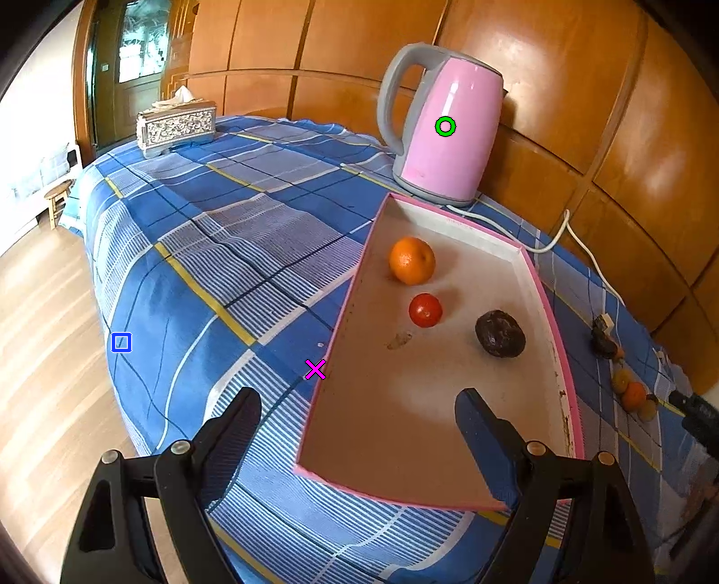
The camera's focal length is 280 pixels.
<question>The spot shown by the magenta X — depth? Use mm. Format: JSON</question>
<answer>{"estimate_mm": 168}</answer>
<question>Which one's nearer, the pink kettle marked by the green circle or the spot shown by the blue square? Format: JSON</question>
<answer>{"estimate": "spot shown by the blue square"}</answer>
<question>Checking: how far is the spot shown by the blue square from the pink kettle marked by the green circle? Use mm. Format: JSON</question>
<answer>{"estimate_mm": 465}</answer>
